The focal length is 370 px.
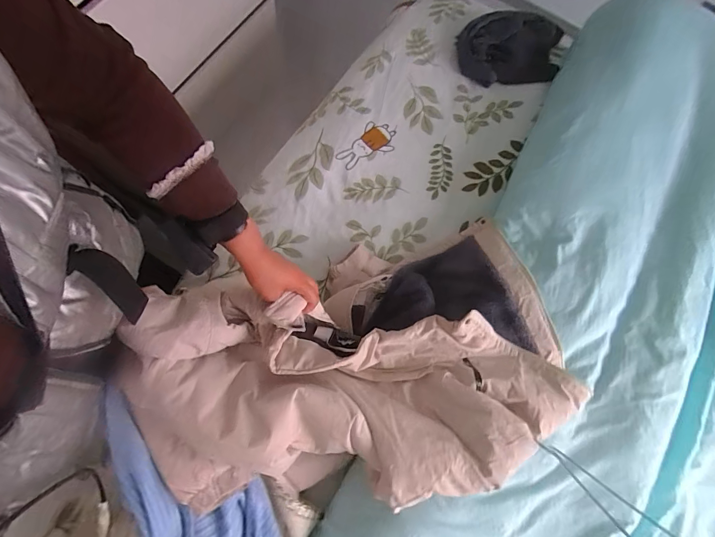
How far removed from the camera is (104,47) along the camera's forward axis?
0.947 ft

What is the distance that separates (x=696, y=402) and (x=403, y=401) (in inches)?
21.11

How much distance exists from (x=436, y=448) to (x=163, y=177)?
0.457 meters

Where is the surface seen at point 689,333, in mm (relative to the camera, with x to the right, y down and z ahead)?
(574, 112, 635)

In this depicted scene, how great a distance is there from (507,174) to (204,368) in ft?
2.383

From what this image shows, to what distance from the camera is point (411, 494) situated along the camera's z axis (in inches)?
18.79

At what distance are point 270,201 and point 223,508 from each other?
55.5cm

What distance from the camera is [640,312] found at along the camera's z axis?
0.646 meters

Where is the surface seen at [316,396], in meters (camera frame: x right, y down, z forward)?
(-0.052, 0.162, 0.467)

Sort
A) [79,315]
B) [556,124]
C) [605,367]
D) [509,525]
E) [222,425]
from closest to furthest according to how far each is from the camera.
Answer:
[79,315], [222,425], [509,525], [605,367], [556,124]

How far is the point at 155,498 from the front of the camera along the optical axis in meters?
0.465

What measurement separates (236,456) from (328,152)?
2.019 ft

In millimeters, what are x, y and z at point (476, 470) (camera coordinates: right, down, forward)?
(158, 267, 488)

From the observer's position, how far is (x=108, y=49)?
0.292m

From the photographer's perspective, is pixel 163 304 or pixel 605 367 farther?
pixel 605 367

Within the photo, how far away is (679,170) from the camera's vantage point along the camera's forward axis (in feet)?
2.402

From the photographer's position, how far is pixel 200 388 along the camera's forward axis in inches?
17.96

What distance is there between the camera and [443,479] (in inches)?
18.71

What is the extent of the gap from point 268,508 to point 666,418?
0.643 meters

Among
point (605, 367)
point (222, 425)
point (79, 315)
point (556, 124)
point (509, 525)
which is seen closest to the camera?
point (79, 315)

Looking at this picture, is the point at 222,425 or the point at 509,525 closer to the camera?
the point at 222,425

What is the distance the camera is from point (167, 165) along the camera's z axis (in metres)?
0.358

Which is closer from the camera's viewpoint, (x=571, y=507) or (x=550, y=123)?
(x=571, y=507)
